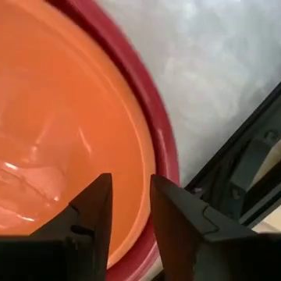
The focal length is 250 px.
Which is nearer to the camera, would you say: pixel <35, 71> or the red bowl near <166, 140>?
The red bowl near <166, 140>

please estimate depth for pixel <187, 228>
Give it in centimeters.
~6.9 cm

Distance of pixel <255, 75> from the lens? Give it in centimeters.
~18.7 cm

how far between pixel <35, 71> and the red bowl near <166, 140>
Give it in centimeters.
~10.1 cm

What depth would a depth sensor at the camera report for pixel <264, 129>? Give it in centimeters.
~18.7 cm

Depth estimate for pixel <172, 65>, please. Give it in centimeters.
~18.4 cm

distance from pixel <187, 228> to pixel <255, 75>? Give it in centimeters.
~15.1 cm

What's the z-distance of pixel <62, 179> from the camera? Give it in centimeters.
~19.1 cm

